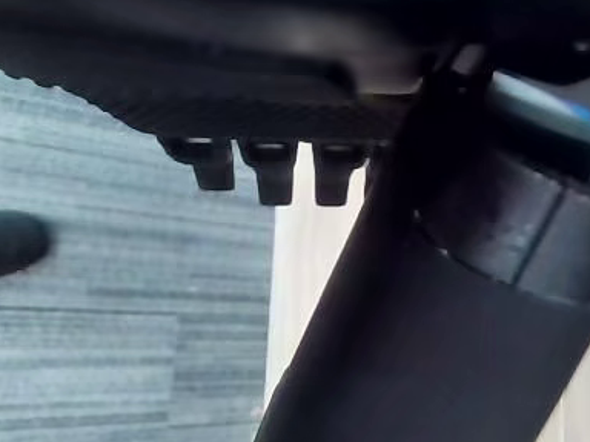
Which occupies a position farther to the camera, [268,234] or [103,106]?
[268,234]

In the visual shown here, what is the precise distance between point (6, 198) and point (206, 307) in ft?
0.811

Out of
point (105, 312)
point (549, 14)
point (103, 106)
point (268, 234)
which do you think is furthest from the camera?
point (268, 234)

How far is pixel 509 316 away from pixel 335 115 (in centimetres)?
4.0

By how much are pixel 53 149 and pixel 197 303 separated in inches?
9.45

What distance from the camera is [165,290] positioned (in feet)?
1.926

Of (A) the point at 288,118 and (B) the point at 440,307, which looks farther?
(A) the point at 288,118

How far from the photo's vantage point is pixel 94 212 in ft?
1.897

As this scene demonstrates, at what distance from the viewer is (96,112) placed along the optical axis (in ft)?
1.958

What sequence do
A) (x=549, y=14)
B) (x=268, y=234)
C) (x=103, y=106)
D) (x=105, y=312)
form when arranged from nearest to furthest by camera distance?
1. (x=549, y=14)
2. (x=103, y=106)
3. (x=105, y=312)
4. (x=268, y=234)

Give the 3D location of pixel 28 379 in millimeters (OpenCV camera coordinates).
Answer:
(-292, 177, 528)

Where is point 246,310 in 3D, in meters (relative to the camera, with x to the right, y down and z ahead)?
(-0.065, 0.121, 0.614)

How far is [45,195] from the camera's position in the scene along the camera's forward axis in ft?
1.856

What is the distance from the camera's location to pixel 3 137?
1.851 ft

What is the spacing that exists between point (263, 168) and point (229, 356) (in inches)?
19.85

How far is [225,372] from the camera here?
593 millimetres

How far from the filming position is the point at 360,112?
7.0 centimetres

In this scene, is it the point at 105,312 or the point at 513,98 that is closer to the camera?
the point at 513,98

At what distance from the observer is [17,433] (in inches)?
20.26

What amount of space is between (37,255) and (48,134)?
0.464 feet

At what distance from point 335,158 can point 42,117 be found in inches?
21.64

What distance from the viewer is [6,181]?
557 millimetres

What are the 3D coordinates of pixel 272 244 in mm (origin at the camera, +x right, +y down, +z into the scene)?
(-31, 34, 639)
